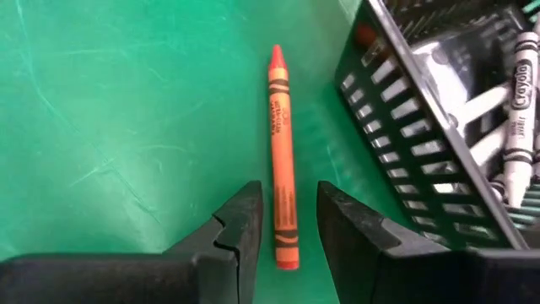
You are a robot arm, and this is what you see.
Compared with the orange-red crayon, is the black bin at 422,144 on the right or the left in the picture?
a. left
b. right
b

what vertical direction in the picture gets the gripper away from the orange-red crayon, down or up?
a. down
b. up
a

